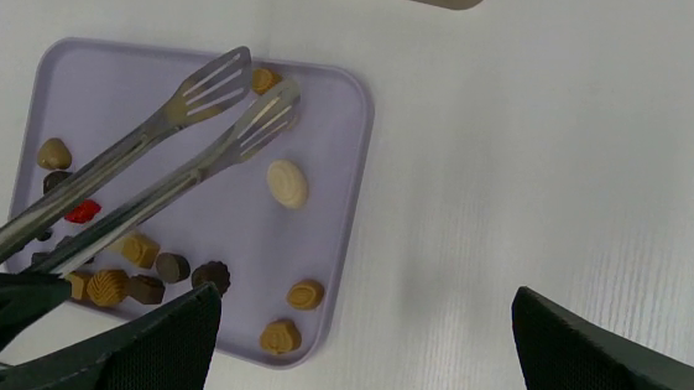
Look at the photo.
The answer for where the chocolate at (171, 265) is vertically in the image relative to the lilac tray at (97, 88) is down.
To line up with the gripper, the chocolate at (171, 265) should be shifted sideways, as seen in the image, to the right.
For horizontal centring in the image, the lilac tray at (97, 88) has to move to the right.
